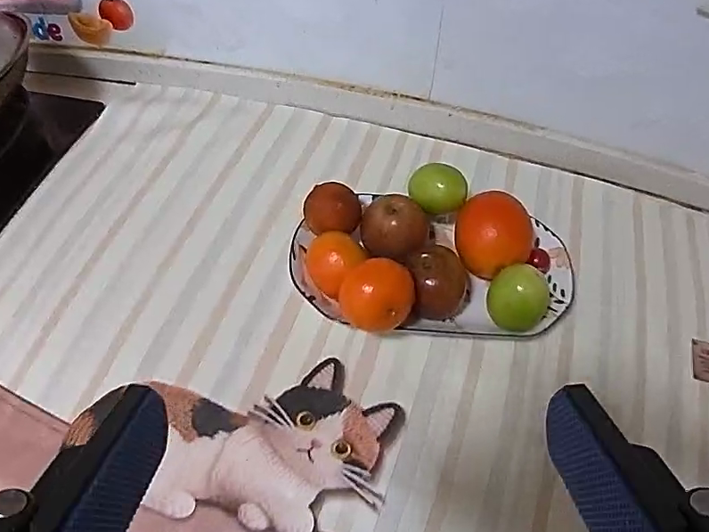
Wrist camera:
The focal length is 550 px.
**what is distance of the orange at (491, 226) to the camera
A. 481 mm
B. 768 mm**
A. 481 mm

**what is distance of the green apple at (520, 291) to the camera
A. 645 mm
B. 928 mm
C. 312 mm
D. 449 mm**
D. 449 mm

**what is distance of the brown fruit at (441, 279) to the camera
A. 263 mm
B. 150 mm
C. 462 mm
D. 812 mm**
C. 462 mm

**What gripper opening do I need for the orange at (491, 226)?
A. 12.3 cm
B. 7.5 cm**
B. 7.5 cm

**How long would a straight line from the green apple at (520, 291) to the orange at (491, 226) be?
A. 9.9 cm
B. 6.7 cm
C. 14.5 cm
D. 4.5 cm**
B. 6.7 cm

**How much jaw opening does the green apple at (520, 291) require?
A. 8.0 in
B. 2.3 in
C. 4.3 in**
B. 2.3 in

